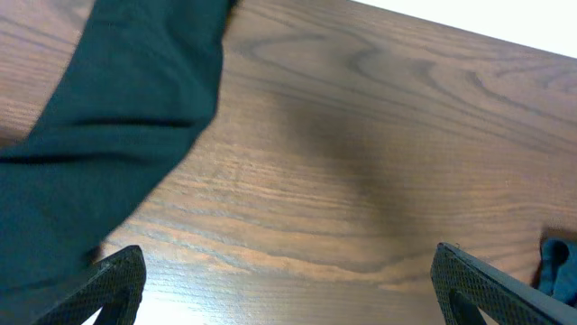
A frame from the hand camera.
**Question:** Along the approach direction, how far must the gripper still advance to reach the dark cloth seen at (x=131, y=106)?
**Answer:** approximately 22.9 cm

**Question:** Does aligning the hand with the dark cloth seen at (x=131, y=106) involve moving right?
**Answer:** nope

